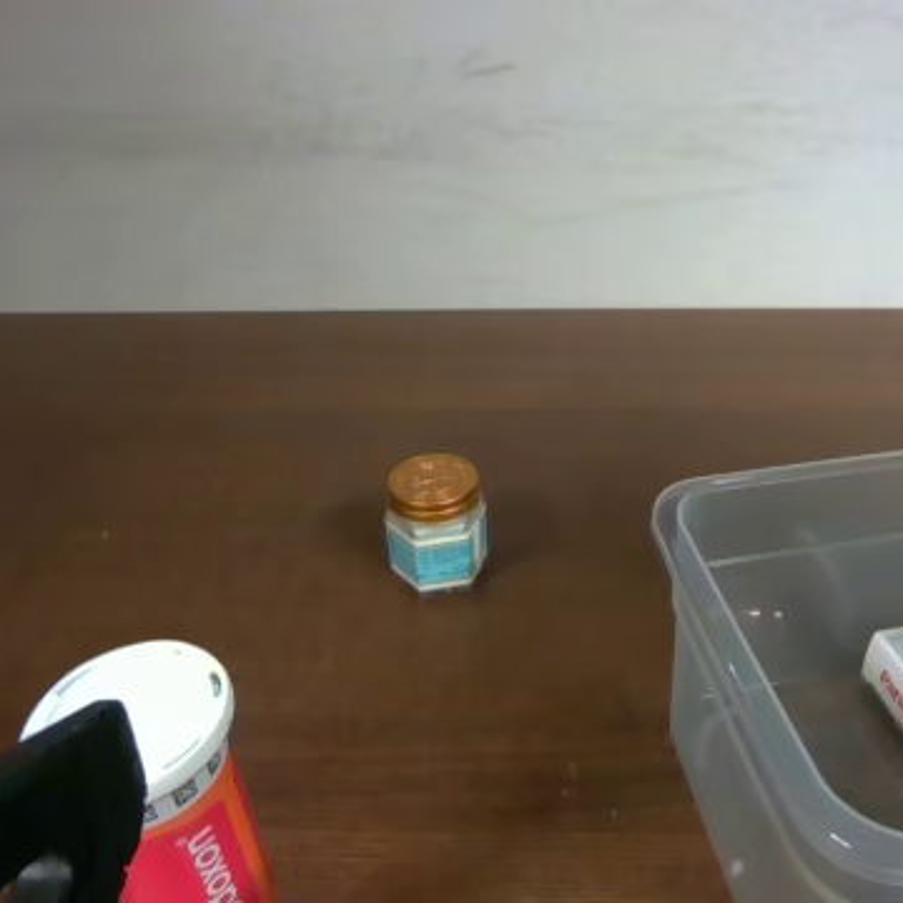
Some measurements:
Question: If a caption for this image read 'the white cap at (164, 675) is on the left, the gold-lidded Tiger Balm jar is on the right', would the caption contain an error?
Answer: no

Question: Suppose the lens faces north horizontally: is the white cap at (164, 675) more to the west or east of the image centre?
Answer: west

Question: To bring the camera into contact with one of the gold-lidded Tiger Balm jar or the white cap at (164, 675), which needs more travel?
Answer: the gold-lidded Tiger Balm jar

